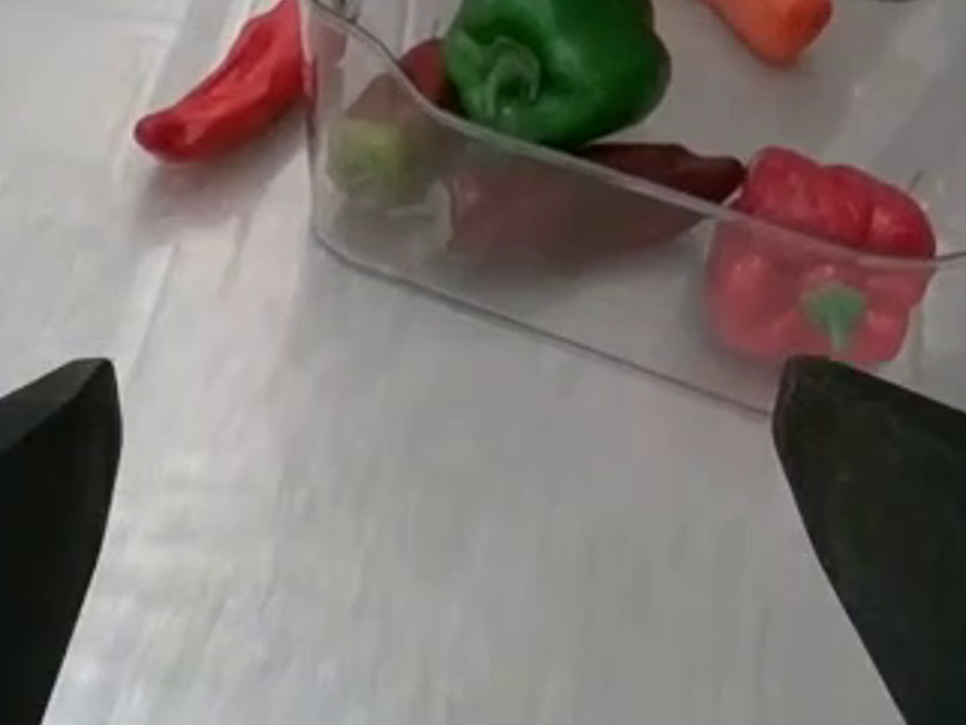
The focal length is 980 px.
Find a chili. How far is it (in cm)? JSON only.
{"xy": [224, 91], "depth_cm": 38.4}
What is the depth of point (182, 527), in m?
0.284
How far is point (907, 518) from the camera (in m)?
0.084
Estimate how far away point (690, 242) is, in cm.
29.2
